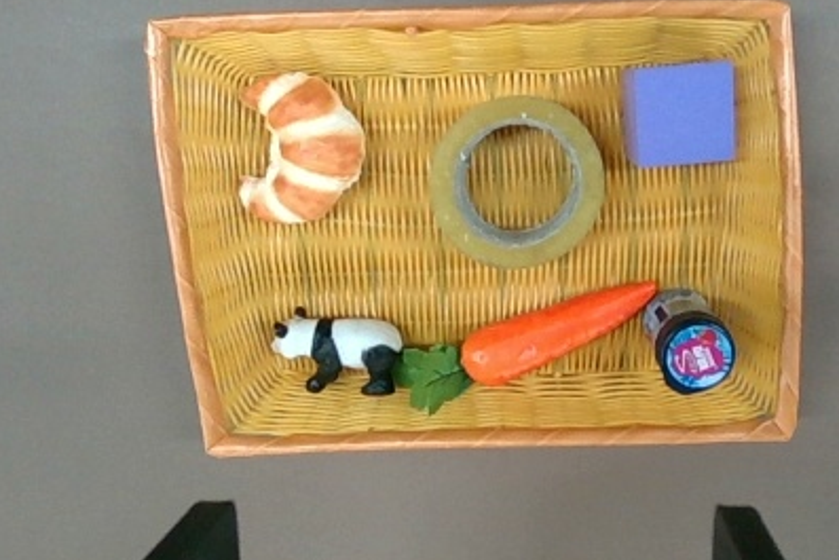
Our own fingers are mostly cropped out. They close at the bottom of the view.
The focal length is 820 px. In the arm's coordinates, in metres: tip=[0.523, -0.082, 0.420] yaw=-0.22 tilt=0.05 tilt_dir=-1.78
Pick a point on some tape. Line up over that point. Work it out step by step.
Tape: at (508, 248)
Spot straight below the gripper: (510, 260)
Gap right in the image ≈ -0.002 m
Gap up in the image ≈ 0.008 m
Image right, in the arm's axes = (cos(yaw), sin(yaw)) = (cos(-0.22), sin(-0.22)) = (0.976, -0.218)
Image up, in the arm's axes = (-sin(yaw), cos(yaw)) = (0.218, 0.976)
Move = gap right * image right + gap up * image up = -0.002 * (0.976, -0.218) + 0.008 * (0.218, 0.976) = (0.000, 0.008) m
Goal = tip + move = (0.523, -0.082) + (0.000, 0.008) = (0.523, -0.074) m
Distance to move = sqrt(0.000^2 + 0.008^2) = 0.008 m
Lined up already (within 0.02 m)? 0.008 < 0.02, so yes
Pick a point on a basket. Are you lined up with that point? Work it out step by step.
Basket: at (715, 231)
Spot straight below the gripper: (510, 260)
Gap right in the image ≈ 0.142 m
Gap up in the image ≈ 0.010 m
Image right, in the arm's axes = (cos(yaw), sin(yaw)) = (cos(-0.22), sin(-0.22)) = (0.976, -0.218)
Image up, in the arm's axes = (-sin(yaw), cos(yaw)) = (0.218, 0.976)
Move = gap right * image right + gap up * image up = 0.142 * (0.976, -0.218) + 0.010 * (0.218, 0.976) = (0.141, -0.021) m
Goal = tip + move = (0.523, -0.082) + (0.141, -0.021) = (0.664, -0.103) m
Distance to move = sqrt(0.141^2 + (-0.021)^2) = 0.143 m
Lined up (within 0.02 m)? 0.143 >= 0.02, so no
